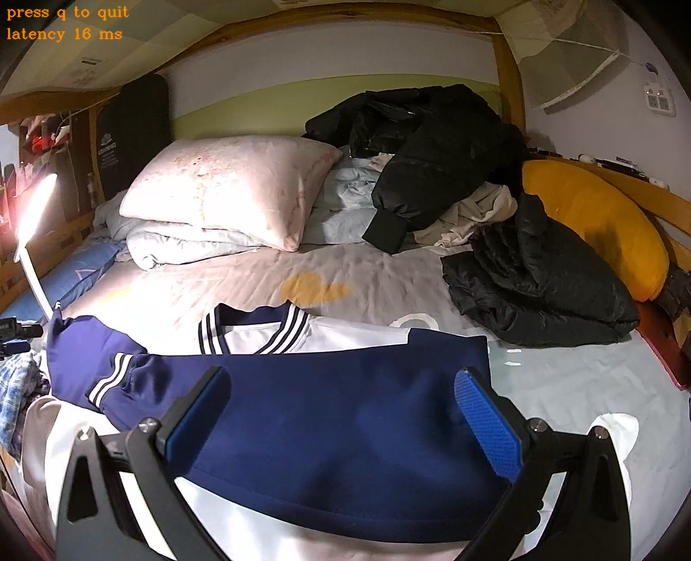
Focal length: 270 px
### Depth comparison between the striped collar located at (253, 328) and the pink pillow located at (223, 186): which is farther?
The pink pillow.

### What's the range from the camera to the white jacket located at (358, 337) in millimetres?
Approx. 338 millimetres.

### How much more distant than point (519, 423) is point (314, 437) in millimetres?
Approx. 140 millimetres.

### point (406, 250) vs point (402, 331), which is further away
Point (406, 250).

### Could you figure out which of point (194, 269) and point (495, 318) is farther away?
Point (194, 269).

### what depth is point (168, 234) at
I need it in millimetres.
Approx. 670 millimetres.

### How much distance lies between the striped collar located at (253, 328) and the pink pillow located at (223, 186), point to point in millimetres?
Approx. 433 millimetres.

